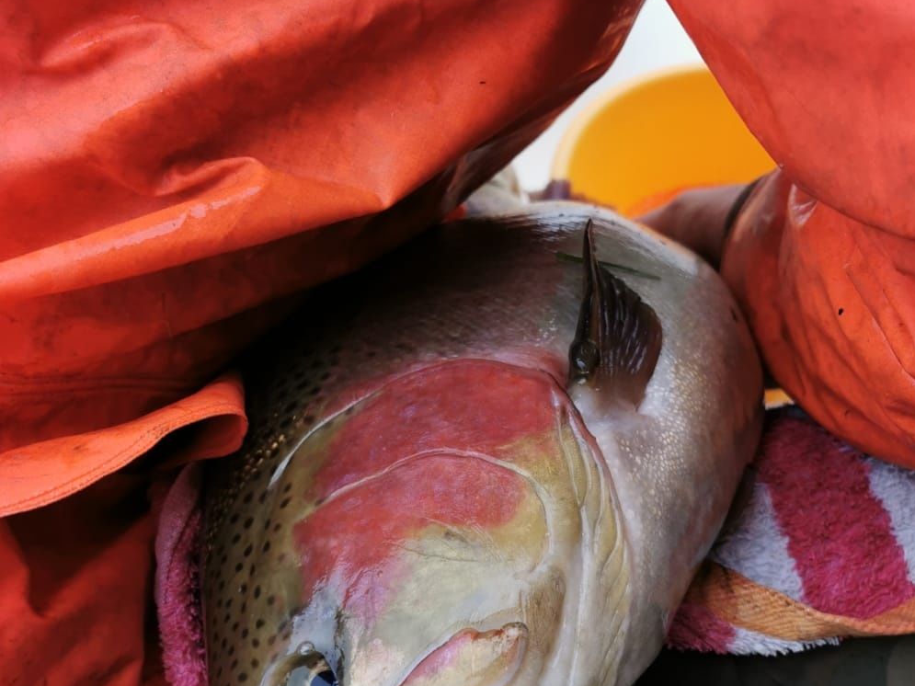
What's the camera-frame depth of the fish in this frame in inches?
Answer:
18.1
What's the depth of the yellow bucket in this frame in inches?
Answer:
38.7
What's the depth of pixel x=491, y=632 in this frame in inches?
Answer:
17.8
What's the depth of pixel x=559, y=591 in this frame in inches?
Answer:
18.4
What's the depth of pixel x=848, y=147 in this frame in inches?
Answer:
15.2
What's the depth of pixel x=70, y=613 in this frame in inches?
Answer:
20.1
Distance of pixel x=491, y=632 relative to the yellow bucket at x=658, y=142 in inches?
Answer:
23.3
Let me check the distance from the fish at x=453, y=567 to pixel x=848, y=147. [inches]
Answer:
6.7
